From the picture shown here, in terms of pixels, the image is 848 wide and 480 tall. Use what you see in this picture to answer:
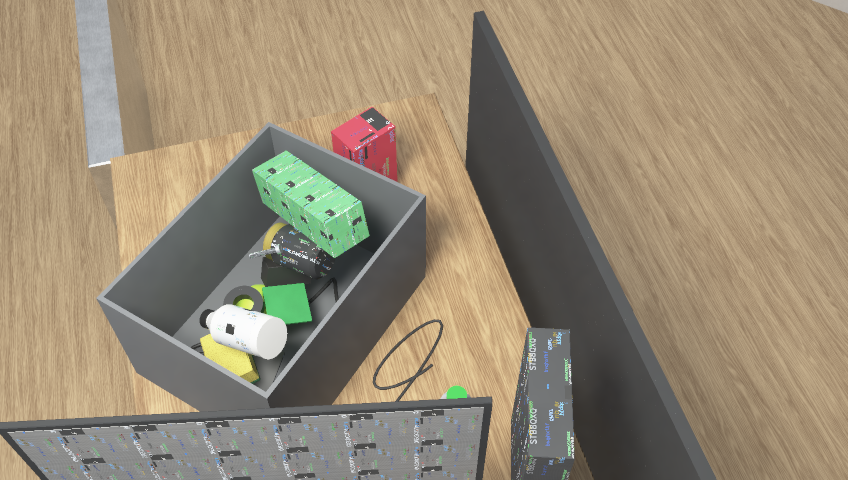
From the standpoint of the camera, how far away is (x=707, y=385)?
96.02 inches

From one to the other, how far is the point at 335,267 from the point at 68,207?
5.190 ft

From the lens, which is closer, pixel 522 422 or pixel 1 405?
pixel 522 422

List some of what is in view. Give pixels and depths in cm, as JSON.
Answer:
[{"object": "tile", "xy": [287, 303], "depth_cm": 143.0}, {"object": "jar", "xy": [297, 251], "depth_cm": 137.2}]

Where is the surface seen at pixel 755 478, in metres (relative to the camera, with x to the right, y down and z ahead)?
(0.842, 0.606, 2.282)

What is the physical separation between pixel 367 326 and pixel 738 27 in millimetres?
2461

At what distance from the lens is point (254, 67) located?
3186 mm

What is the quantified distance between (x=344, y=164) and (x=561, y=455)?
59.3 centimetres

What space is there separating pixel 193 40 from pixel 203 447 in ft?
8.319

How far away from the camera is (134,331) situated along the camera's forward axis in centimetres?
127.9

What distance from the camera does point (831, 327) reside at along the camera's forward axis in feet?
8.357

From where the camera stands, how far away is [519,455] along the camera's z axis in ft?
3.919

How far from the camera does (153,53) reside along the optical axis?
10.599ft

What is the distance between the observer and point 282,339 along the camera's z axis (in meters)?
1.323

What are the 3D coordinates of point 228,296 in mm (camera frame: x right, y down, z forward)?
(-305, 88, 1404)

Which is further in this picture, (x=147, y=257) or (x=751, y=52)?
(x=751, y=52)

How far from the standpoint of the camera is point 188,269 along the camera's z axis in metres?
1.432

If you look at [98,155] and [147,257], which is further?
[98,155]
